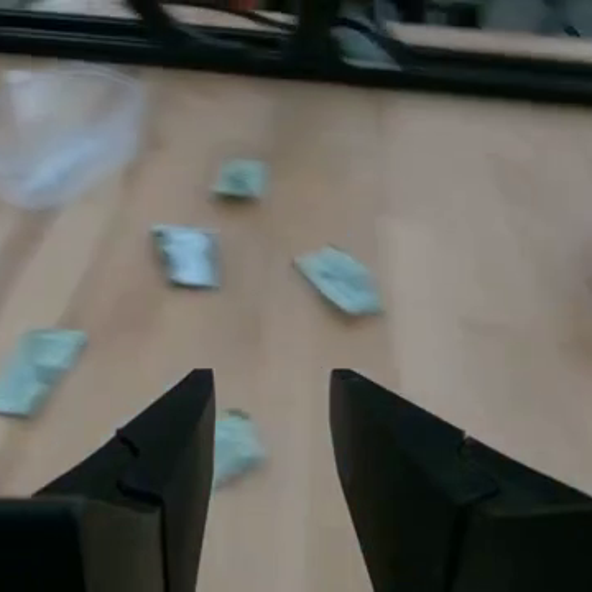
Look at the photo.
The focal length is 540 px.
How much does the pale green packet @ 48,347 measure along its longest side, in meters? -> 0.058
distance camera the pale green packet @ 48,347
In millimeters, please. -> 295
